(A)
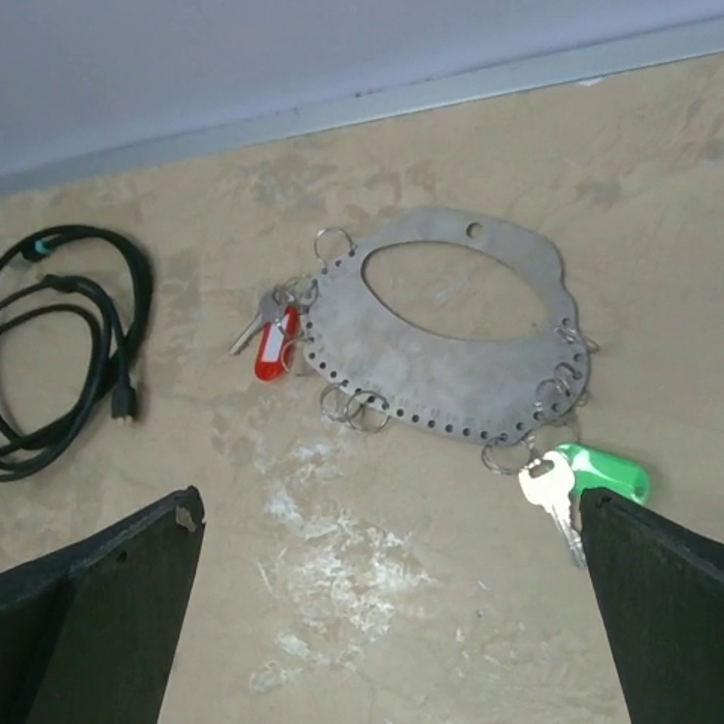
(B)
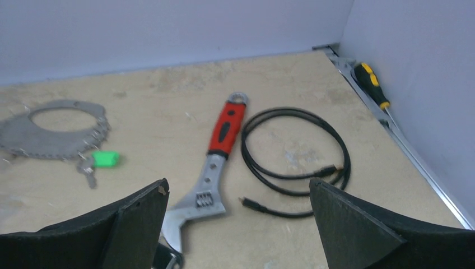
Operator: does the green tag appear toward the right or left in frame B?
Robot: left
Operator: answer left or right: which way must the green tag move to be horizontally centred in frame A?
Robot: left
